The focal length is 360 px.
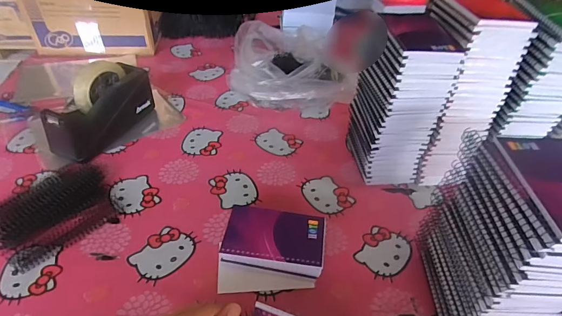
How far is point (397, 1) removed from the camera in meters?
1.125

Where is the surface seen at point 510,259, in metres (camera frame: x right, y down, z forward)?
(0.211, 0.093, 0.329)

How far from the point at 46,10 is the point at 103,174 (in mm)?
532

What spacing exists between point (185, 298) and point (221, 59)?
0.673m

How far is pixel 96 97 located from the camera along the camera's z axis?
661 mm

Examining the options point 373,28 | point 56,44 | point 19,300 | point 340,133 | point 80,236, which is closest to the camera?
point 19,300

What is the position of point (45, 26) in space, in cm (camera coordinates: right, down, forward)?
(-58.8, -32.7, 89.4)

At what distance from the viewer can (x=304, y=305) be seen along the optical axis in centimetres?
46.6

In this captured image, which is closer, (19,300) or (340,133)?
(19,300)

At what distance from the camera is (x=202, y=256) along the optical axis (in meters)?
0.512

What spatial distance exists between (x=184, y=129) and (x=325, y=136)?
28.7 cm

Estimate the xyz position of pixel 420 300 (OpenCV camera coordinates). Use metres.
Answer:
(0.185, 0.188, 0.476)

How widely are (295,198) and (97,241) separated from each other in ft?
1.007

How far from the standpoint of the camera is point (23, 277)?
474mm

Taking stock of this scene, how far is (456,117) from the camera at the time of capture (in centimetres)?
55.2

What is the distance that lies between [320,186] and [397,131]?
0.525 feet

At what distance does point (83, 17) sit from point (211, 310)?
83.6 cm

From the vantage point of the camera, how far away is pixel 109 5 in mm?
868

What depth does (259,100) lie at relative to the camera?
2.529 ft

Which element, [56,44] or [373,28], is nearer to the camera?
[56,44]

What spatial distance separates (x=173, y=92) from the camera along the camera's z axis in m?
0.829

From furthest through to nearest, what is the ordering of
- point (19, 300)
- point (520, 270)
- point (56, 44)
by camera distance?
1. point (56, 44)
2. point (19, 300)
3. point (520, 270)

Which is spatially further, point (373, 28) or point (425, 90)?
point (373, 28)
